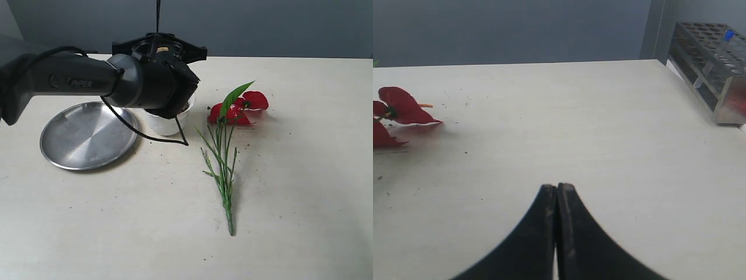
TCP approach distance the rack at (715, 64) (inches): 14.3
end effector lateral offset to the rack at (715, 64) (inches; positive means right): +9.9
